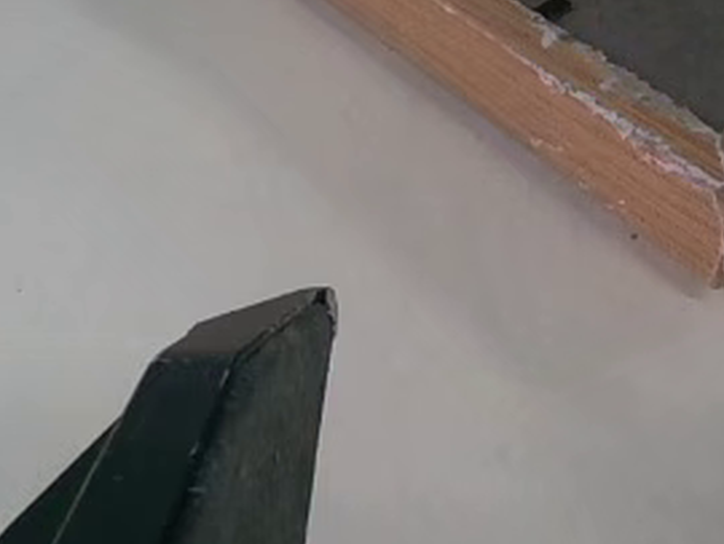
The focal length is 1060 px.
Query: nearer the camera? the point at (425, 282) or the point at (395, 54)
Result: point at (425, 282)
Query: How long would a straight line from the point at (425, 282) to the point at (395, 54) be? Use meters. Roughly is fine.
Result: 0.06
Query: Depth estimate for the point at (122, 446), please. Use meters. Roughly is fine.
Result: 0.08
